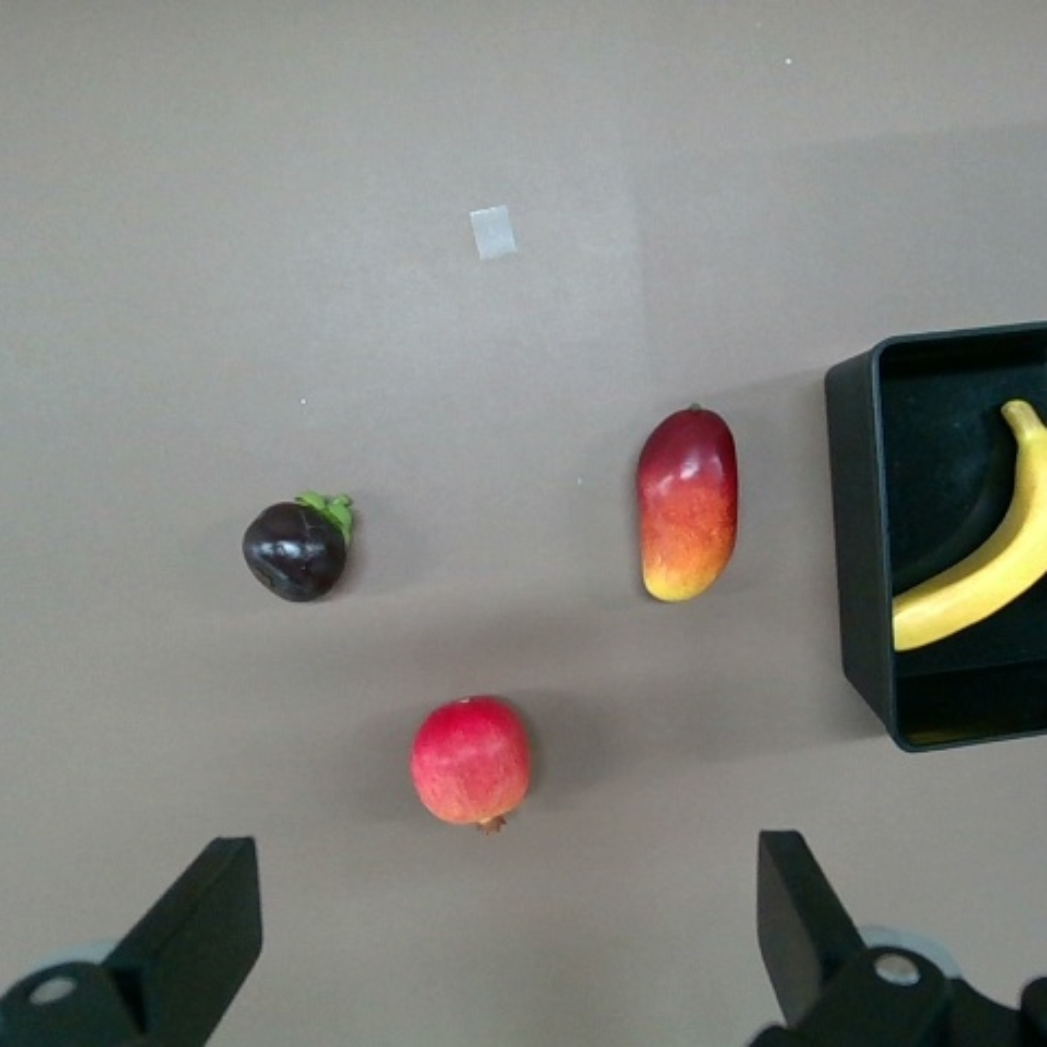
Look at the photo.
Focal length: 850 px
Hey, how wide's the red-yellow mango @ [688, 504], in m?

0.061 m

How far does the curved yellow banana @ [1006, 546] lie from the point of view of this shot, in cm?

54.9 cm

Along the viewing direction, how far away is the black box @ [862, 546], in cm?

51.1 cm

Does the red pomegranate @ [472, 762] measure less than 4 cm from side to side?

no

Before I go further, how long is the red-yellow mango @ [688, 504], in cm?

11.8 cm

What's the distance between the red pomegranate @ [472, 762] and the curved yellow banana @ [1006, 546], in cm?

37.0 cm

